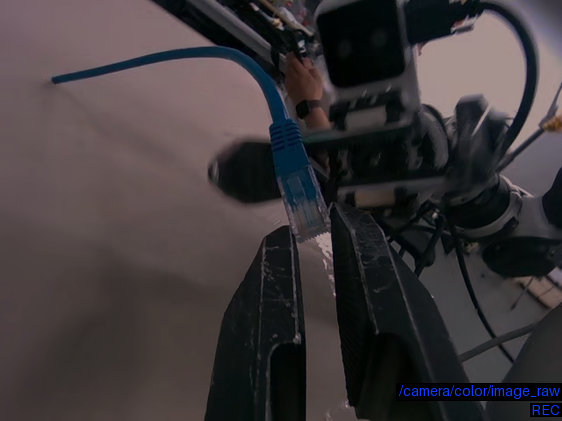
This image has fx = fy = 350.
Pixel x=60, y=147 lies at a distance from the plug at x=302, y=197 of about 14.2 centimeters.
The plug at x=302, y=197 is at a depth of 10.3 centimeters.
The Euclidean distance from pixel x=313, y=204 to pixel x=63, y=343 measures 9.1 centimeters.
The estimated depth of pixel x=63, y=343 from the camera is 10.9 centimeters.
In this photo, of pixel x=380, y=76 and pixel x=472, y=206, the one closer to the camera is pixel x=380, y=76.
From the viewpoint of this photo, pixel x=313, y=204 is 10.1 centimeters away.
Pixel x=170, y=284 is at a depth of 15.2 centimeters.
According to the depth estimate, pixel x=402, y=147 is 15.8 centimeters from the camera.
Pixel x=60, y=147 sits 17.4 centimeters from the camera.
